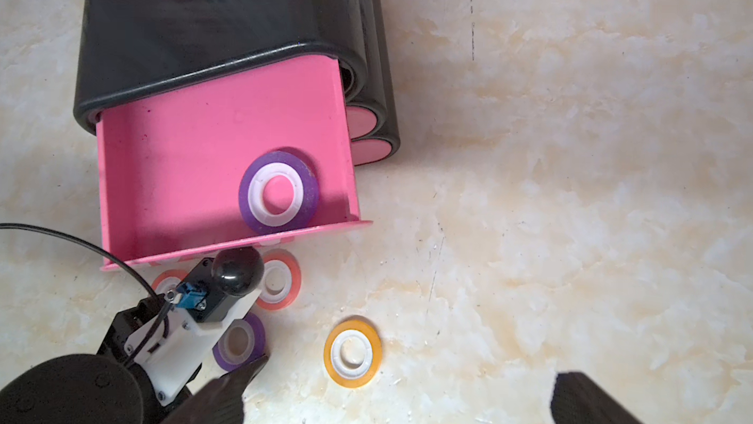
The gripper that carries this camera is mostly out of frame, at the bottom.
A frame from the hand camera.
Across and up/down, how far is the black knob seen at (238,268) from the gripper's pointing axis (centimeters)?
Left by 9.7 cm; down by 4.6 cm.
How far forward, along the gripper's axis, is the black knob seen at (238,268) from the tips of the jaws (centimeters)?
Approximately 11.6 cm.
